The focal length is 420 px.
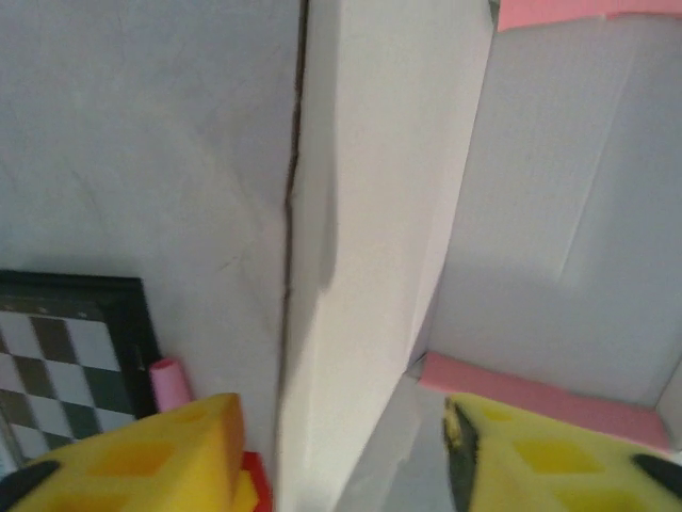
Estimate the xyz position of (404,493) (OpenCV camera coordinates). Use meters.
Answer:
(0.051, 0.178, 0.313)

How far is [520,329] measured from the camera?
0.240m

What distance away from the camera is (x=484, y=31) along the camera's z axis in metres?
0.193

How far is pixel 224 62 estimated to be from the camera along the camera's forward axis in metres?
0.244

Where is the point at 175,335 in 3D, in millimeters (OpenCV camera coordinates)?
(-129, 62, 335)

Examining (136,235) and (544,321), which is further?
(136,235)

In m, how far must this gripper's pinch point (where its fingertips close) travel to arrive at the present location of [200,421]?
0.031

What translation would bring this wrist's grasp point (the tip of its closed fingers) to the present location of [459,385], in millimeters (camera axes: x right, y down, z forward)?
(71, 40, 151)

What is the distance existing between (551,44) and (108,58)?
0.852 ft

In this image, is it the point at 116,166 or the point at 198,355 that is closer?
the point at 116,166

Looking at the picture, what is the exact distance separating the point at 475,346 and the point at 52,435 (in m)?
0.373

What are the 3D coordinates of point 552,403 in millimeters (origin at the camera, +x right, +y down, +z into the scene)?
(122, 82, 234)

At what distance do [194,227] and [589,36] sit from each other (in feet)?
0.819

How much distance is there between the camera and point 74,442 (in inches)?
14.28

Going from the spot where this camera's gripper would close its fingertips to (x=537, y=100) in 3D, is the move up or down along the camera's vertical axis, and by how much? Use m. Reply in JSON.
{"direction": "up", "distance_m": 0.110}

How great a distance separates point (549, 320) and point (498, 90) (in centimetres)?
12.7

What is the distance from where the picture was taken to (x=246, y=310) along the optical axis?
302mm

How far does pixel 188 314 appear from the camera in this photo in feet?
1.056

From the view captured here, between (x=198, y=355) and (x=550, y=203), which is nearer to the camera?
(x=550, y=203)

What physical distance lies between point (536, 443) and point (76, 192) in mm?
348

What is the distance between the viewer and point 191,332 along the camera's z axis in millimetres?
328

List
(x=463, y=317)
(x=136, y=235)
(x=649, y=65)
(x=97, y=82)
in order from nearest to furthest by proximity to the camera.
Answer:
(x=649, y=65), (x=463, y=317), (x=97, y=82), (x=136, y=235)

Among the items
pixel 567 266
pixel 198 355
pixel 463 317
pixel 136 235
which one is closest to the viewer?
pixel 567 266

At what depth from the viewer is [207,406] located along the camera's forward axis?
8.3 centimetres

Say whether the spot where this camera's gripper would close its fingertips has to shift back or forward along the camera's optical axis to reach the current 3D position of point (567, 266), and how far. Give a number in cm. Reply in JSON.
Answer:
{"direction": "forward", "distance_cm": 12.7}

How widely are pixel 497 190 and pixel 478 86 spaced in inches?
2.07

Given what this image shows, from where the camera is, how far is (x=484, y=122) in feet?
0.688
